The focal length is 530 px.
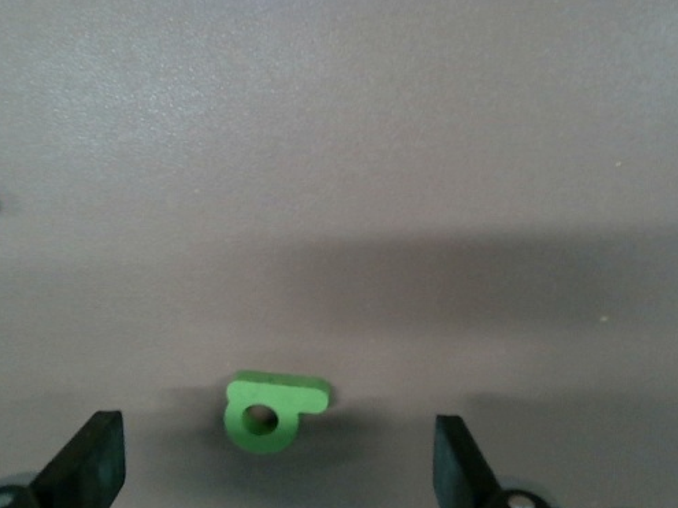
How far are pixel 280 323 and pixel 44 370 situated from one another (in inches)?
3.25

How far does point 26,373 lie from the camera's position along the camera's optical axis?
177 millimetres

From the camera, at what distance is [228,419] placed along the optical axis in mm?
169

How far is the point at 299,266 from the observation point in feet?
0.555

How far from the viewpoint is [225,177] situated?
0.165m

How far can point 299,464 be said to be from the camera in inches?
7.07

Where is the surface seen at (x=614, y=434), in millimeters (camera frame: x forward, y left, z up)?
(175, -89, -58)

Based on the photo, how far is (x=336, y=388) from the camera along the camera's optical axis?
175mm

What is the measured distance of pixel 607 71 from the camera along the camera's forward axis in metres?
0.159

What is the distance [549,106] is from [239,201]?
100 millimetres

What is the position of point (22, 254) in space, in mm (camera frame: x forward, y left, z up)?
(170, 105, 0)

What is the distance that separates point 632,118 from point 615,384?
0.273 ft

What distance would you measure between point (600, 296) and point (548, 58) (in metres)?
0.075

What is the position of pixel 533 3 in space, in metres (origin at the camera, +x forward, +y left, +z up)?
(0.156, -0.058, 0.075)

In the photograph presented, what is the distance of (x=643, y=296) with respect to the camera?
16.9 centimetres

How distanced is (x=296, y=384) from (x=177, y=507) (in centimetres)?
6.4

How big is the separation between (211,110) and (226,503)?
5.18 inches

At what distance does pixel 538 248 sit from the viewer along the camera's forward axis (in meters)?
0.167
